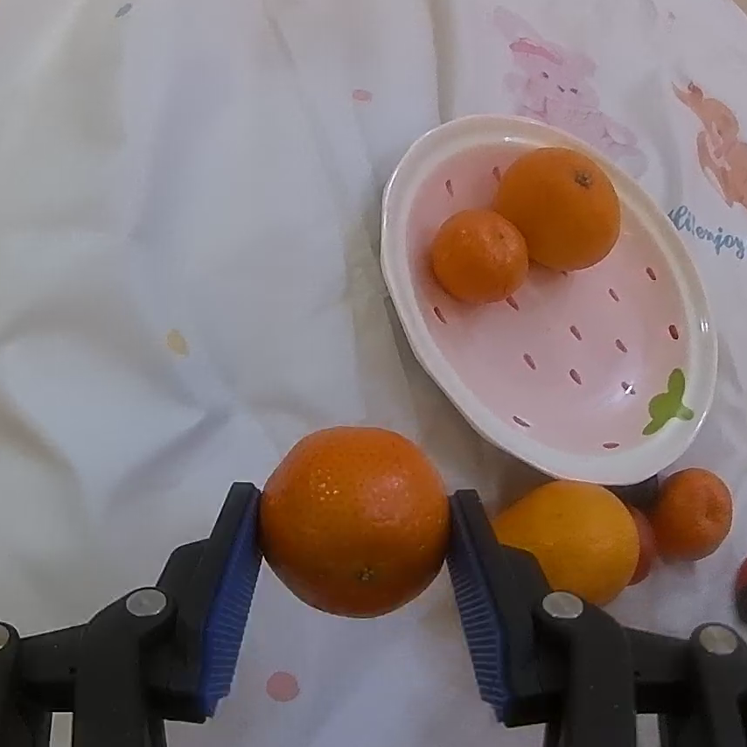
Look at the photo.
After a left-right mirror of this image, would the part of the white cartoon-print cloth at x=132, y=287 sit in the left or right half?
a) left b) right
b
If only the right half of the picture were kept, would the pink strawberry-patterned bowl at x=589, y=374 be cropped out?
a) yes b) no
b
